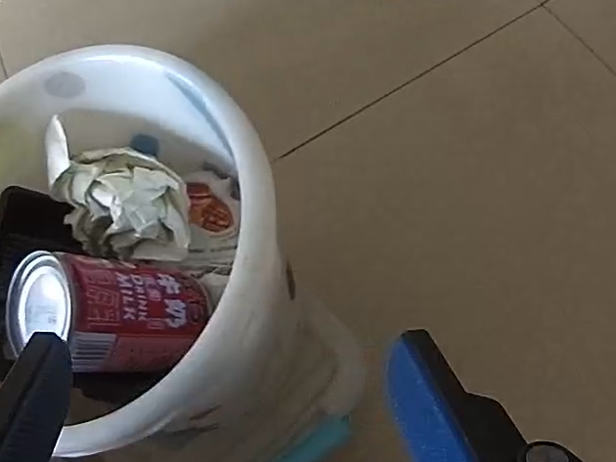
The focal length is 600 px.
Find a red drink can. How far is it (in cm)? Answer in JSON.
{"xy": [121, 318], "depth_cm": 24.4}
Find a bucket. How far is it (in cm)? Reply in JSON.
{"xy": [110, 97], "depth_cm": 30.5}
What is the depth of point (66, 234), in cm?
32.0
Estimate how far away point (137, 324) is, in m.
0.251
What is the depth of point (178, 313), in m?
0.271
